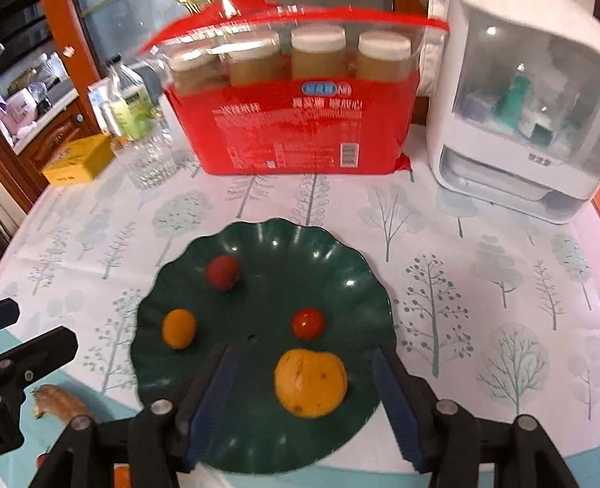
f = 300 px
Please compute the straight-line distance between the dark green scalloped plate at 340,260 and the spotted orange at 311,382. A rough figure will do.
128 millimeters
Give the range difference of the cherry tomato at 308,323 relative to the spotted orange at 311,382. A rough figure will do.
54 millimeters
distance camera point 241,274
A rough figure will do.
291 millimeters
depth of point 449,288
A rough figure will do.
271 millimeters
Please compare the kumquat at 178,328 and the dark green scalloped plate at 340,260 and say which is nearer to the camera.
the kumquat
